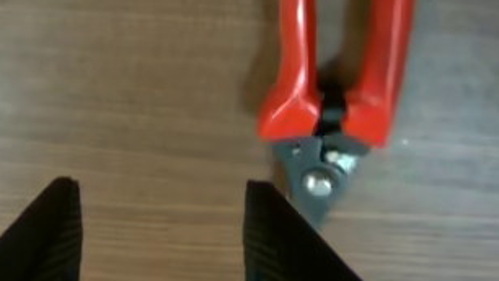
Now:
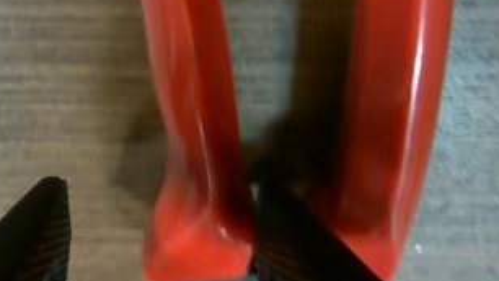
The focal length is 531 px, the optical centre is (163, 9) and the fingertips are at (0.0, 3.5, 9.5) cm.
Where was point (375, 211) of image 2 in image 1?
[378, 95]
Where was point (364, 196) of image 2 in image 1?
[373, 89]
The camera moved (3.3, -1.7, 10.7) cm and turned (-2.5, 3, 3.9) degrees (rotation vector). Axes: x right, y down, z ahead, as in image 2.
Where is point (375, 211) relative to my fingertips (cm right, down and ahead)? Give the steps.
Match in image 1: (378, 95)
Lens distortion: small
With the camera's turn undone = (378, 95) rotated by (2.5, -3, -3.9) degrees = (350, 56)
Disparity in y = 56 - 211 = -155 px
Pixels from centre = 56 - 9 = 47 px
Depth = (focal length * move down - pixels from centre * move ahead) / disparity = (531 * (-1.7) - 47 * 10.7) / (-155) = (-902.7 - 502.9) / (-155) = -1405.6 / (-155) = 9.1 cm
Right of the camera = (x - centre x) * depth / focal length = (375 - 163) * 9.1 / 531 = 3.6 cm
Down from the camera = (y - centre y) * depth / focal length = (211 - 9) * 9.1 / 531 = 3.5 cm
Offset = (right, down, depth) - fingertips = (3.6, 3.5, 9.1) - (0.0, 3.5, 9.5) = (3.6, 0.0, -0.4) cm
Is that point where the fingertips would close? maybe
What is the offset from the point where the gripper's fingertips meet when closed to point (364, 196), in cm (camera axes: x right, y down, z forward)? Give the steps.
Match in image 1: (373, 89)
Lens distortion: small
With the camera's turn undone = (373, 89) rotated by (2.5, -3, -3.9) degrees = (345, 51)
Disparity in y = 51 - 196 = -145 px
Pixels from centre = 51 - 9 = 42 px
Depth = (focal length * move down - pixels from centre * move ahead) / disparity = (531 * (-1.7) - 42 * 10.7) / (-145) = (-902.7 - 449.4) / (-145) = -1352.1 / (-145) = 9.3 cm
Right of the camera = (x - centre x) * depth / focal length = (364 - 163) * 9.3 / 531 = 3.5 cm
Down from the camera = (y - centre y) * depth / focal length = (196 - 9) * 9.3 / 531 = 3.3 cm
Offset = (right, down, depth) - fingertips = (3.5, 3.3, 9.3) - (0.0, 3.5, 9.5) = (3.5, -0.2, -0.2) cm
Is that point where the fingertips would close? maybe
